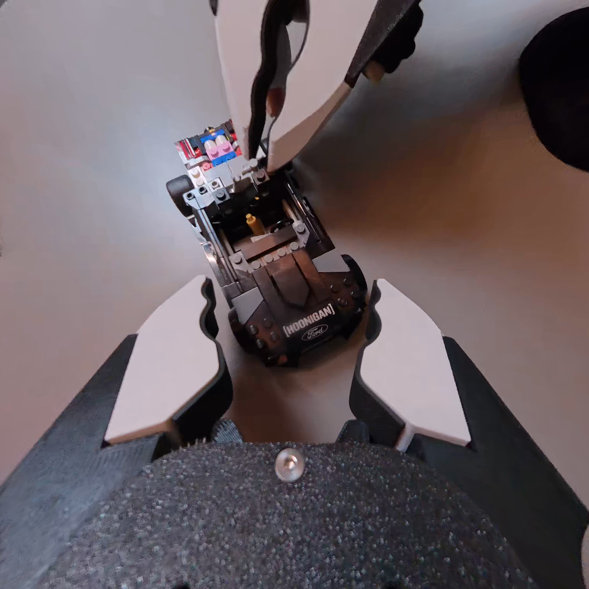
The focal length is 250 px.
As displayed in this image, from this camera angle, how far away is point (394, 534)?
1.60 inches

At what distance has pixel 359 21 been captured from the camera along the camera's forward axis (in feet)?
0.310

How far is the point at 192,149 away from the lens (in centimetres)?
15.7

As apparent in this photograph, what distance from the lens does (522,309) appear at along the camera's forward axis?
15.8cm

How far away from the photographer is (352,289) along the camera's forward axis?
0.407ft

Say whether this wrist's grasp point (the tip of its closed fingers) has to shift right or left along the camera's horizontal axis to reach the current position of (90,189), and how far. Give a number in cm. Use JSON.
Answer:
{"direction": "left", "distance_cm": 14.5}

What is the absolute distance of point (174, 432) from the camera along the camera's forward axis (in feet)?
0.198

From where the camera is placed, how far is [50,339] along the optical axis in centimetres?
15.7

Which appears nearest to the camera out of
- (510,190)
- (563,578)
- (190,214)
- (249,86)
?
(563,578)

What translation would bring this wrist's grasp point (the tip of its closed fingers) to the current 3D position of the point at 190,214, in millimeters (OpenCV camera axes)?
(-63, -40, 10)

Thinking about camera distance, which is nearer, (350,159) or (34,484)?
(34,484)

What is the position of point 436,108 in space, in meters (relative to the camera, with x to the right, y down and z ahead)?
(0.107, -0.141, 0.187)

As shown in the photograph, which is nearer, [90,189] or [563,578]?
[563,578]

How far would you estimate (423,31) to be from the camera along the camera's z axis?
20.0cm

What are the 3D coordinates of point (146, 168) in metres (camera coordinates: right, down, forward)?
(-0.108, -0.092, 0.180)

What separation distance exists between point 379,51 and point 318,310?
114mm

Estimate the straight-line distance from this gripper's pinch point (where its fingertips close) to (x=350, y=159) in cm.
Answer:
10.4

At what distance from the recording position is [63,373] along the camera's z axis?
153 mm

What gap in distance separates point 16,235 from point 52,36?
173mm

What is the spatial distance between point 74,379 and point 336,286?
169 mm

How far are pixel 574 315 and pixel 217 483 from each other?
223mm

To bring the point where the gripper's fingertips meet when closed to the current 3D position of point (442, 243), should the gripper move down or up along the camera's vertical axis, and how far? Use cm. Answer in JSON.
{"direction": "up", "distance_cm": 2.5}

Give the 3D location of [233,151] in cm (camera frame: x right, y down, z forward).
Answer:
(-3.8, -9.0, 15.5)

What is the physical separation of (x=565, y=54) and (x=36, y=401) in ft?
1.371

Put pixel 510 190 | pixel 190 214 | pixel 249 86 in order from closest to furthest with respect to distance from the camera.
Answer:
pixel 249 86, pixel 190 214, pixel 510 190

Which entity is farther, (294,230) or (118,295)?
(118,295)

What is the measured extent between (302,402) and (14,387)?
6.96 inches
